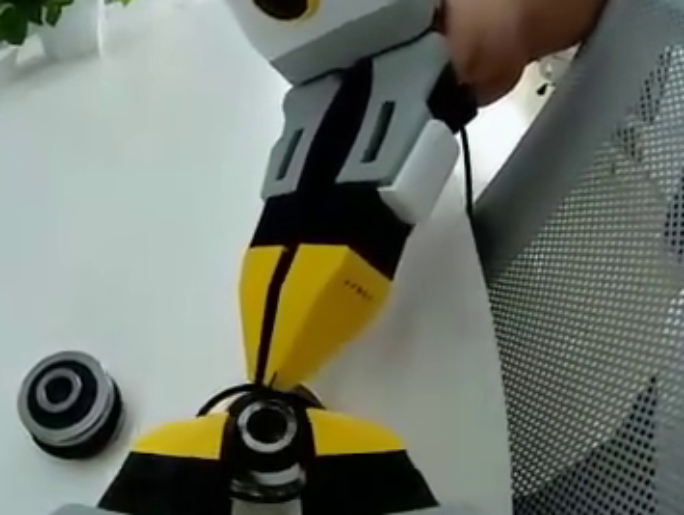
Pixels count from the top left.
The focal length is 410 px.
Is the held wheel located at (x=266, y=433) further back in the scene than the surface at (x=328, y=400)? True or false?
False

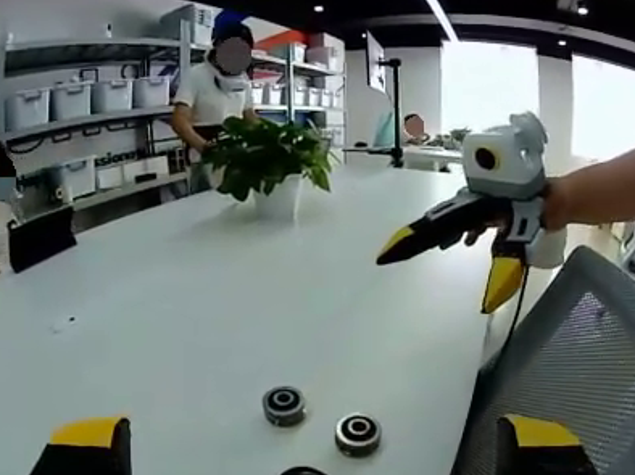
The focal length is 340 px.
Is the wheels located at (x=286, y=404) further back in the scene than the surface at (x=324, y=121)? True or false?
False

